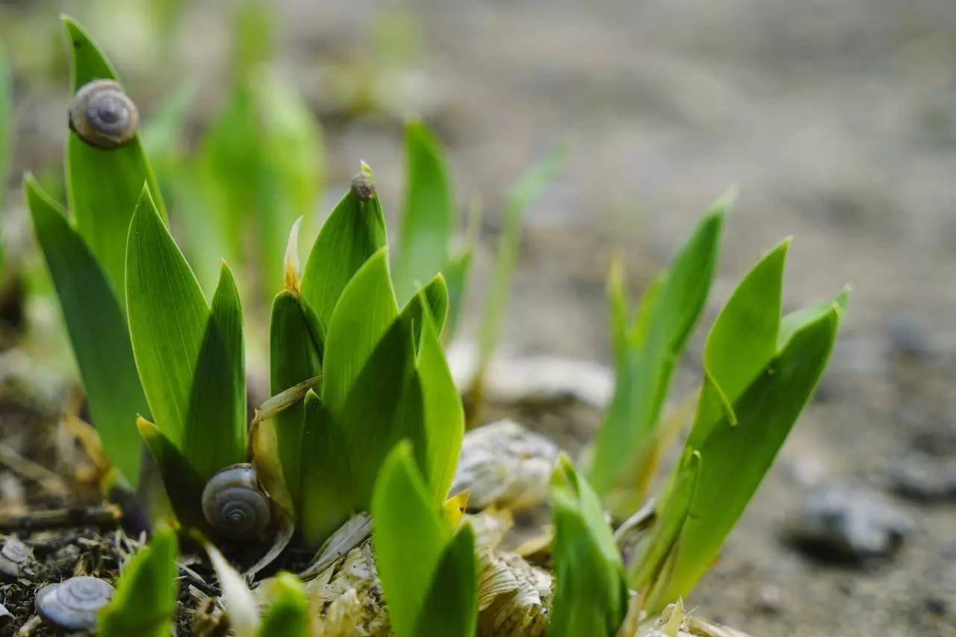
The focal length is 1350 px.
how long is the thing, the striped snail shell located at (x=72, y=603)
=> 1.4 cm.
What's the depth to the green leaf located at (x=94, y=333)?
=> 27.0 cm.
I'm curious how wide the snail shell located at (x=236, y=503) is.
=> 1.4 cm.
